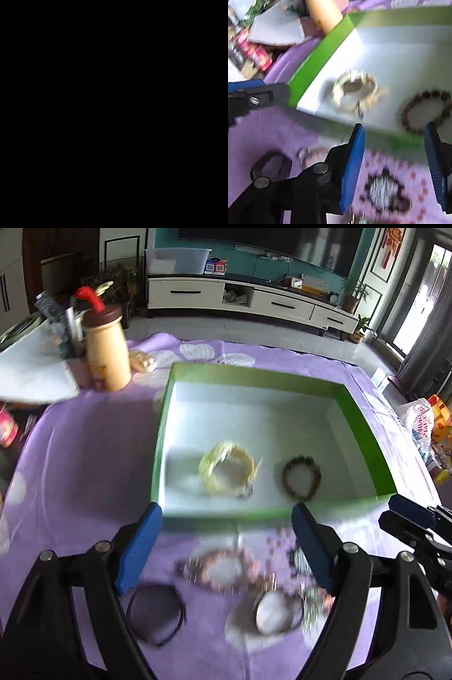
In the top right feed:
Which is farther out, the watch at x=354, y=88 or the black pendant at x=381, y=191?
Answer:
watch
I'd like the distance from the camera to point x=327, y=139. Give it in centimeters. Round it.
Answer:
29
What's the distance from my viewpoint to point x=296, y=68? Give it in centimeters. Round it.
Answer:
46
